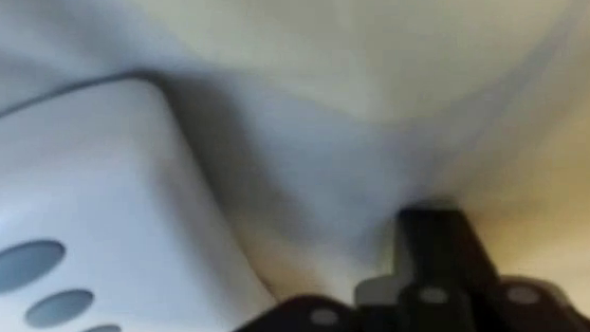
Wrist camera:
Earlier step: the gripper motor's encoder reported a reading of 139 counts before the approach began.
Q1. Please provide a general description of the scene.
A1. A white object with rounded corners and grey oval buttons lies at the left of the view. Black gripper parts appear along the bottom edge, towards the right. The background consists of smooth, pale surfaces in whitish, greyish and yellowish tones.

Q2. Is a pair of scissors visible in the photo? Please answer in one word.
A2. No

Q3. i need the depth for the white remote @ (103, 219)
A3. 124 millimeters.

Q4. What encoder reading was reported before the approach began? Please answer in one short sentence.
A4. The encoder reading was 139 counts.

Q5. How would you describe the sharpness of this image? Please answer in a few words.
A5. Blurry, with soft detail.

